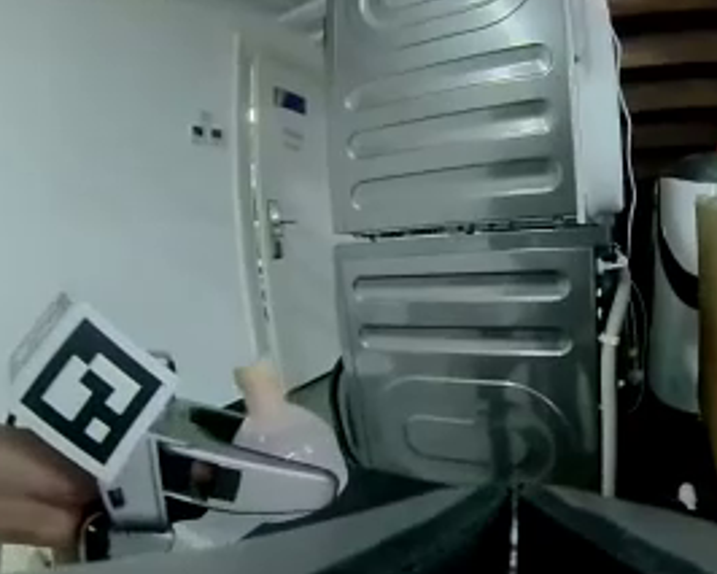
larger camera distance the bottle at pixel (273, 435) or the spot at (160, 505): bottle at pixel (273, 435)
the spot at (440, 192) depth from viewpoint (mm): 674
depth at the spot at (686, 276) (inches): 36.7
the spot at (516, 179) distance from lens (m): 0.591
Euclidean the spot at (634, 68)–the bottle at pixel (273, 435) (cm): 204.0
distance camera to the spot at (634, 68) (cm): 142.6
